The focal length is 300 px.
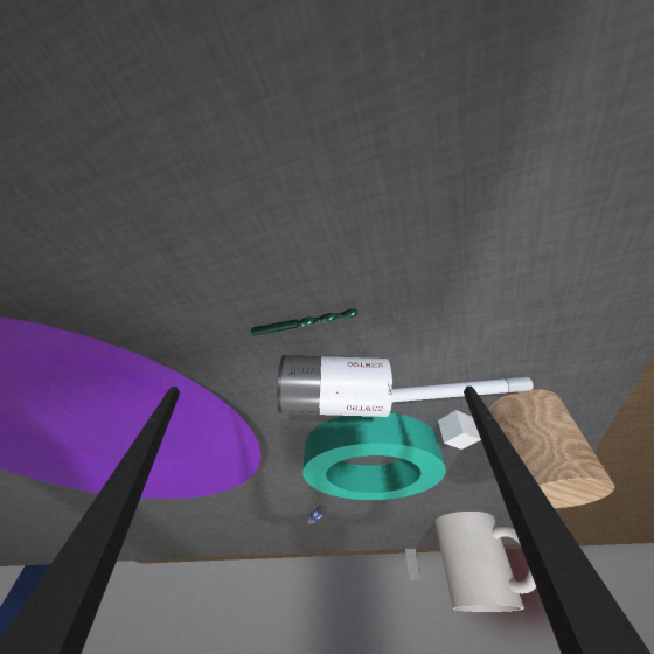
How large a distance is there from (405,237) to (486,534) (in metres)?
0.394

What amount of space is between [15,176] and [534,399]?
285 millimetres

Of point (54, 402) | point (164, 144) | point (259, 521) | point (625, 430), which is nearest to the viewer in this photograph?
point (164, 144)

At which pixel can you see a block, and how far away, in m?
(458, 430), 0.212 m

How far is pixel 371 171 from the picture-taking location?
11.2 centimetres

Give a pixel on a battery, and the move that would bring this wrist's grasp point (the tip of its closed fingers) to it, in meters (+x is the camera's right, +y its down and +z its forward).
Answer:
(334, 385), offset (0.006, 0.008, 0.047)

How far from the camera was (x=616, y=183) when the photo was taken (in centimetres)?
11.4

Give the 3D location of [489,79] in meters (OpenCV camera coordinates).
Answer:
(0.050, -0.076, 0.094)

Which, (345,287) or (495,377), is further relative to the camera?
(495,377)

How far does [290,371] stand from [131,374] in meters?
0.102

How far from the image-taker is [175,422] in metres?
0.234

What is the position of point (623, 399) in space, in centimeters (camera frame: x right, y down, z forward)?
(20.2, 5.0, 20.8)

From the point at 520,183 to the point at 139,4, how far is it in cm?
13.3

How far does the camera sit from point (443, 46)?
0.292ft

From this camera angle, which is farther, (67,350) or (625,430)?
(625,430)

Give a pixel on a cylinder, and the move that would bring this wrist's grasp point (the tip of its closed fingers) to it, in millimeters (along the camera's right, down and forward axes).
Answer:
[551,447], offset (130, 46, 61)

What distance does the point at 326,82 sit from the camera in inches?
3.75

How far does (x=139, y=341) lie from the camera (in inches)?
7.03

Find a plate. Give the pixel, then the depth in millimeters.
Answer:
(101, 412), 227 millimeters

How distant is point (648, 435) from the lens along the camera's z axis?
66.86 inches

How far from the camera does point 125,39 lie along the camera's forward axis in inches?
3.52

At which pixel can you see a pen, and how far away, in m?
(459, 387), 0.193 m
